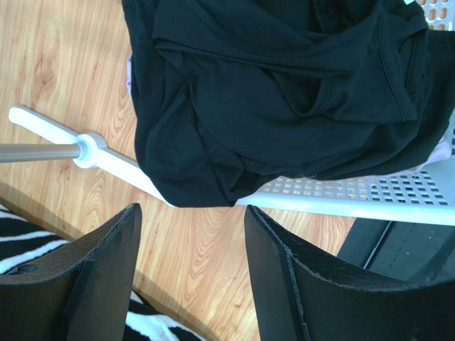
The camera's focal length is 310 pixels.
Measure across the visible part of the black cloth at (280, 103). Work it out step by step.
Actual size ≈ 31.4 cm
Opposite edges: (133, 103), (452, 103)
Apparent size = 452 - 133 = 319 px
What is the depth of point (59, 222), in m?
0.590
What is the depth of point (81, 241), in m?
0.097
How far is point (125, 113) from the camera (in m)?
0.493
